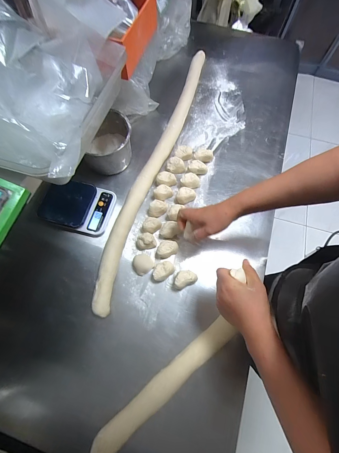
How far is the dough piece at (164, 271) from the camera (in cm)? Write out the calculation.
Opposite edges: (152, 280), (172, 263)
Physical span ≈ 6.4 cm
Apparent span = √((172 − 152)² + (280 − 263)²) = 26 px
Focal length ≈ 220 px
Depth = focal length × physical span / apparent span = 220 × 6.4 / 26 = 54.2 cm
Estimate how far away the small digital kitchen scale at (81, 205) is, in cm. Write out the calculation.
Opposite edges: (44, 195), (109, 218)
Physical span ≈ 18.8 cm
Apparent span = √((109 − 44)² + (218 − 195)²) = 69 px
Depth = focal length × physical span / apparent span = 220 × 18.8 / 69 = 59.9 cm
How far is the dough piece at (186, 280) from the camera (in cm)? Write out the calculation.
Opposite edges: (173, 280), (197, 280)
Physical span ≈ 5.6 cm
Apparent span = 197 − 173 = 24 px
Depth = focal length × physical span / apparent span = 220 × 5.6 / 24 = 51.3 cm
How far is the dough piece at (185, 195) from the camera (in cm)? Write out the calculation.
Opposite edges: (175, 195), (196, 195)
Physical span ≈ 5.8 cm
Apparent span = 196 − 175 = 21 px
Depth = focal length × physical span / apparent span = 220 × 5.8 / 21 = 60.8 cm
